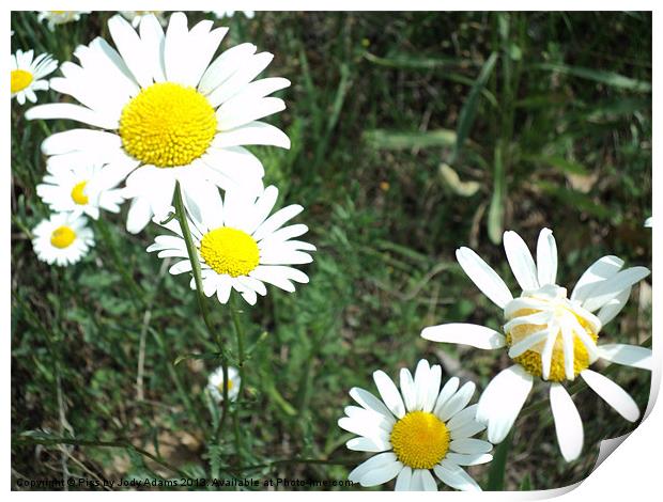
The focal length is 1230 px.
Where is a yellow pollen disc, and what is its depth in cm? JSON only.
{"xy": [167, 125], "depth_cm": 24.7}
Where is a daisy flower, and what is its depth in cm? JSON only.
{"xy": [167, 111], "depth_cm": 24.9}
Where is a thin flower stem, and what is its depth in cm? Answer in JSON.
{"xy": [202, 299], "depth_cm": 26.0}
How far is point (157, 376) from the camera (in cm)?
35.3
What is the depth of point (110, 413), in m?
0.345
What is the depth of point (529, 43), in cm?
38.9
